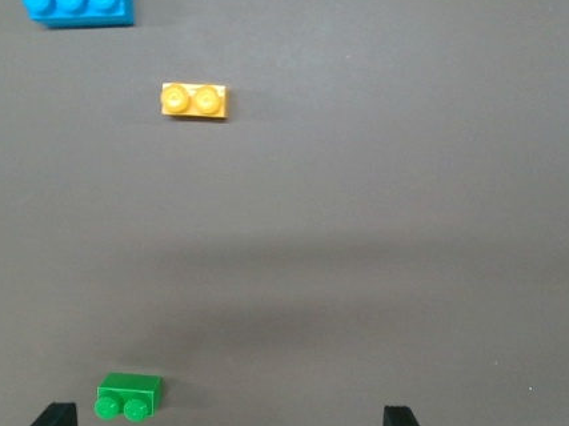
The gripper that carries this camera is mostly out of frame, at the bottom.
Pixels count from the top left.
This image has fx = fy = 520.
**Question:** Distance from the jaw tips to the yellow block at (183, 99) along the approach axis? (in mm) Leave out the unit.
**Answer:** 350

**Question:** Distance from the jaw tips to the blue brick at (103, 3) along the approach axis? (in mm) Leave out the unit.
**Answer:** 341

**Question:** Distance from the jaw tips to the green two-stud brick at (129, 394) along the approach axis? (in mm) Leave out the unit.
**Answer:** 387

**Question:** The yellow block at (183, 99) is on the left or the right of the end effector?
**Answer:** left

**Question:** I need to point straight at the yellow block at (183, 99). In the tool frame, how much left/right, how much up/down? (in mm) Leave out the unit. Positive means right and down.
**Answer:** [-70, -151]

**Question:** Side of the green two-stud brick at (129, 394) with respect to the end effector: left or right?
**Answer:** left

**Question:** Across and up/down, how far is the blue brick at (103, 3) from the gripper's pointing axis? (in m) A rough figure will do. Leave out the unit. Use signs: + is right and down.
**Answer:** [-0.14, -0.24]

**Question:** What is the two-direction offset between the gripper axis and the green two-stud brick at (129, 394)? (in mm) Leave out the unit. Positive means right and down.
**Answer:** [-139, 162]

